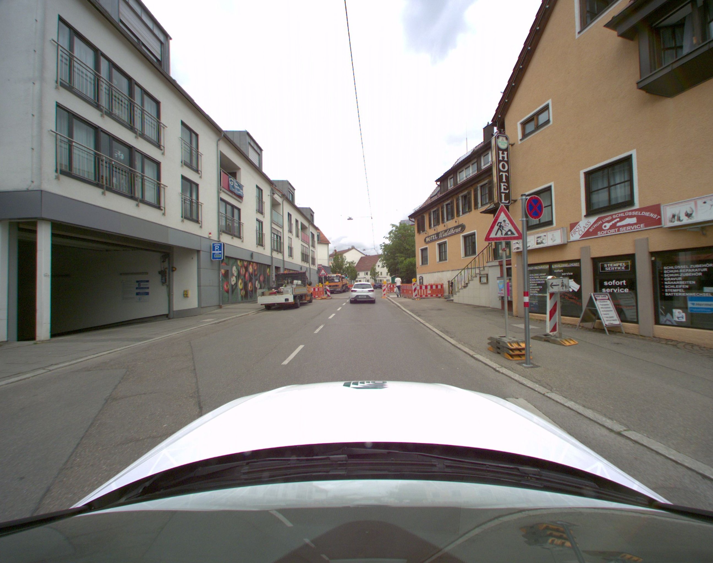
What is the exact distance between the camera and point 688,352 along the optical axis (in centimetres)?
503

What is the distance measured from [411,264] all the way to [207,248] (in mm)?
21177

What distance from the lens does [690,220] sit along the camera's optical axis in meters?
5.63

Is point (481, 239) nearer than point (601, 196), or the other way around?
point (481, 239)

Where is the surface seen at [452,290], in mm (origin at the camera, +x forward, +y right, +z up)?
(18643, 6338, -745)

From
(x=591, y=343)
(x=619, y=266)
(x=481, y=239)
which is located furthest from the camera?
(x=619, y=266)

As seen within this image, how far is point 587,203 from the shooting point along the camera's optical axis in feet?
25.2

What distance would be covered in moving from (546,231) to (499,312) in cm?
376

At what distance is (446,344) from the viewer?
652 centimetres

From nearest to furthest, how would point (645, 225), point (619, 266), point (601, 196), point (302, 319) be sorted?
point (645, 225), point (619, 266), point (601, 196), point (302, 319)

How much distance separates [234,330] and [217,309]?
28.2ft

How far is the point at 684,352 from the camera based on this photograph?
5054mm

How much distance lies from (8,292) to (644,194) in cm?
1783

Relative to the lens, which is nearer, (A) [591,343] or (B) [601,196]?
(A) [591,343]

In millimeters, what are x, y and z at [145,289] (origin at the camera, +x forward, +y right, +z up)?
(14755, -11949, -525)

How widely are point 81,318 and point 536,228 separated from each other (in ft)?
74.6

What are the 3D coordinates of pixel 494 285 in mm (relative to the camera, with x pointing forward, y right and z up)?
(12532, 6239, -248)

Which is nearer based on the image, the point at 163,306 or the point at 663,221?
the point at 663,221

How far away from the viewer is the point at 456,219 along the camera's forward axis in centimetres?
1845

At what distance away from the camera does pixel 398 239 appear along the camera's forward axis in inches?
1401

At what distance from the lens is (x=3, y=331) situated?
7.95 metres

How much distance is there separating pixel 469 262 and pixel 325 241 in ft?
150

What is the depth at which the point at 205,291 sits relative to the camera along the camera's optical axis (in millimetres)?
14997
